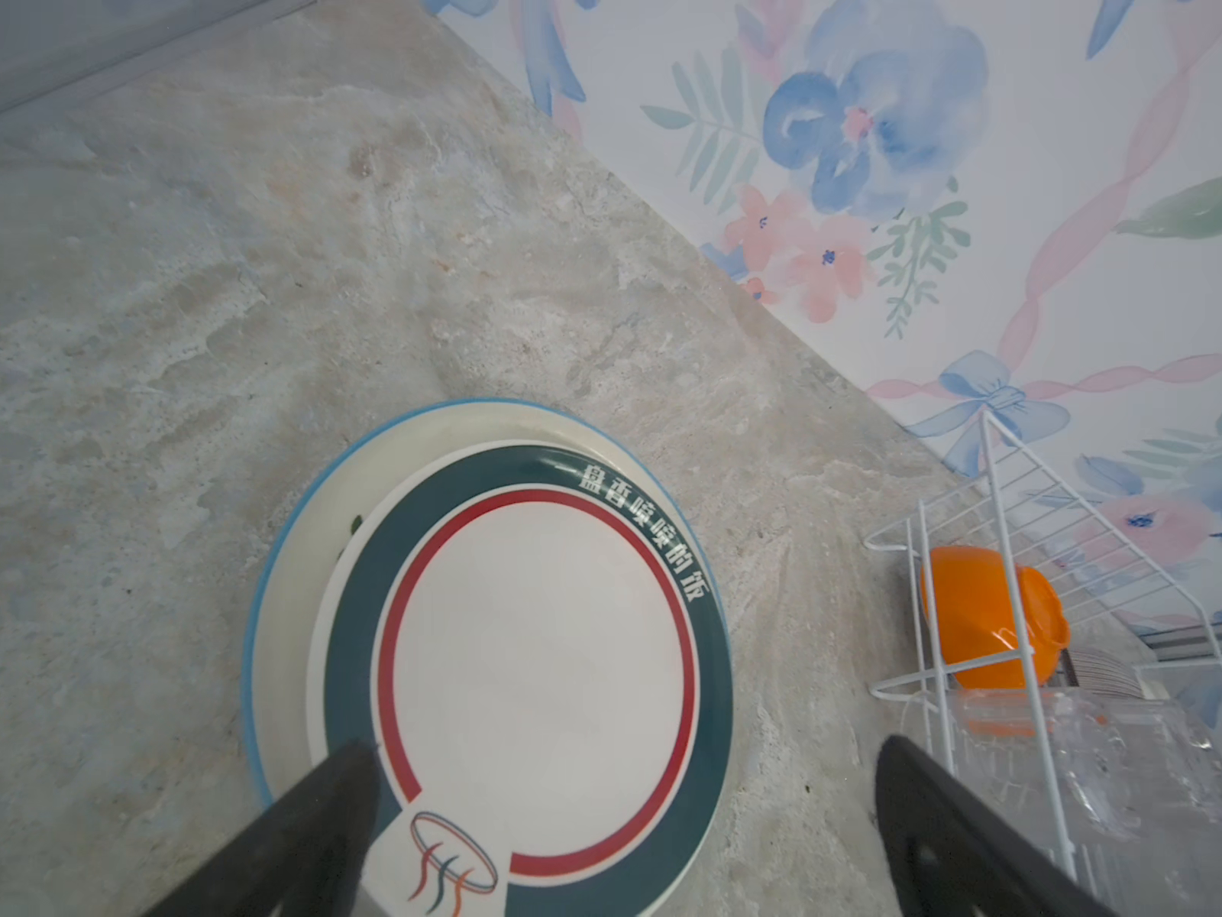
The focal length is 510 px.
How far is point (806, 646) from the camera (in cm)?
34.1
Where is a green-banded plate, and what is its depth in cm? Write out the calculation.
Location: (541, 675)
Opposite edges: (244, 658), (729, 658)
Size in the image = 729 - 244 = 485 px
Physical size ≈ 20.0 cm
Distance = focal length * physical size / size in the image = 510 * 20.0 / 485 = 21.0 cm
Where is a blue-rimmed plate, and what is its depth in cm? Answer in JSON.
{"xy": [282, 604], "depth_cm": 16.8}
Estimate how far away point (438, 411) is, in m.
0.225
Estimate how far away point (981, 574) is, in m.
0.375
